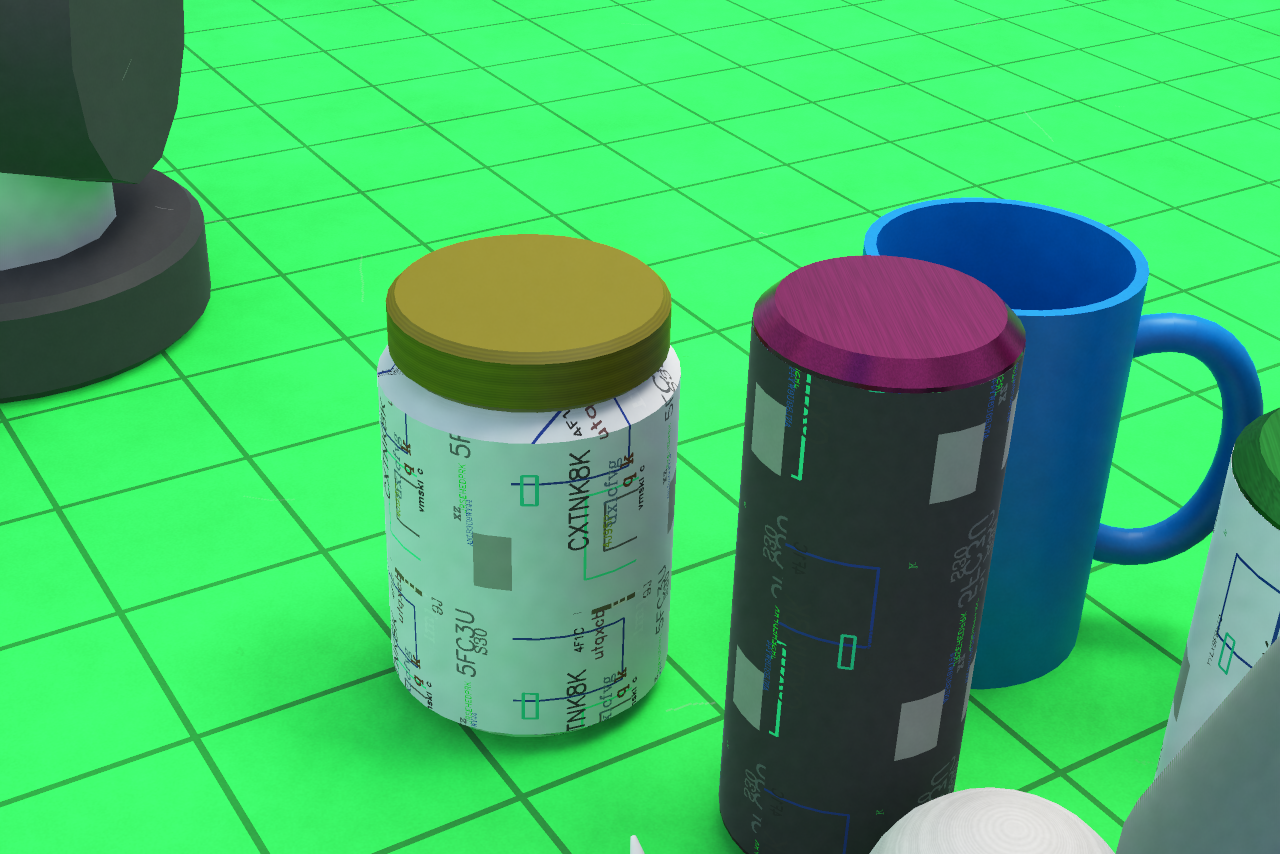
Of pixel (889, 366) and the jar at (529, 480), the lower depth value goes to pixel (889, 366).
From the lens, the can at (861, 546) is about 13 inches away.
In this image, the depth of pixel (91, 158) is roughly 21 inches.
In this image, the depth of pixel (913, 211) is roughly 17 inches.
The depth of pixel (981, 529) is 13 inches.
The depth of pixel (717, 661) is 18 inches.
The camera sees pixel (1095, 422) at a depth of 16 inches.
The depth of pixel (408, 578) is 16 inches.
